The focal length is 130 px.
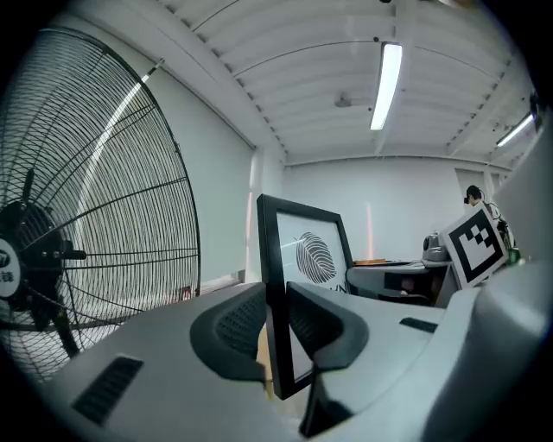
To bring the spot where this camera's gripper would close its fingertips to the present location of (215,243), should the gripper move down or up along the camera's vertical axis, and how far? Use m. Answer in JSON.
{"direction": "down", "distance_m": 0.234}

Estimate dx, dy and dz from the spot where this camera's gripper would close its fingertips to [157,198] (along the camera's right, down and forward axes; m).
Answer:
(-1.060, -0.235, 0.792)

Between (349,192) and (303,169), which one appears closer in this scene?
(349,192)

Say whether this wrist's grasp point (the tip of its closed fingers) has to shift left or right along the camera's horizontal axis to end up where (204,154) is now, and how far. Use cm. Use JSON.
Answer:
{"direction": "left", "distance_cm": 87.5}

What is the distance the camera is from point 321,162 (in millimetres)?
3127

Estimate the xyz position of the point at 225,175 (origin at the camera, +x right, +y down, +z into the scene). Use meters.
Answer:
(-0.721, -0.607, 1.674)

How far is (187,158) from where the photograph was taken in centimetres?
113.1

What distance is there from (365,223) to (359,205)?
0.422 m

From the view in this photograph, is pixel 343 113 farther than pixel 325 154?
No

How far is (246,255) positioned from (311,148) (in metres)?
2.795

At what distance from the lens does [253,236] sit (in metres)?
2.094

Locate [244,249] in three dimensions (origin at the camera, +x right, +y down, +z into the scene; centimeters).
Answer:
(-52.9, 47.9, 205.4)

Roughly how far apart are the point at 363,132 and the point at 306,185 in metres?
1.771

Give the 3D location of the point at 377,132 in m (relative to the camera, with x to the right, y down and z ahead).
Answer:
(2.068, -1.817, 2.017)

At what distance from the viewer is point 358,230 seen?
8.671ft

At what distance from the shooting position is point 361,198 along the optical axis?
269.4cm

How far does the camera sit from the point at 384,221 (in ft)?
8.043

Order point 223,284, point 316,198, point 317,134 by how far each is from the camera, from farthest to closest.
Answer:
point 316,198 → point 317,134 → point 223,284

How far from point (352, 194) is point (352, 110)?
1.763 m

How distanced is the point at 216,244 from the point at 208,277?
0.404 meters

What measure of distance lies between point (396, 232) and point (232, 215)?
335.2 cm

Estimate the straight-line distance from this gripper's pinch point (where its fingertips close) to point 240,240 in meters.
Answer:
1.959

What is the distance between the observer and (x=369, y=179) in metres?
2.663

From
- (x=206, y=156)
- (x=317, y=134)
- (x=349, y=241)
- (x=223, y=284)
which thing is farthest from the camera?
(x=349, y=241)

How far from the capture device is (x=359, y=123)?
1.918 meters

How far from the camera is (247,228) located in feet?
7.018

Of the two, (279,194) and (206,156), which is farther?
(279,194)
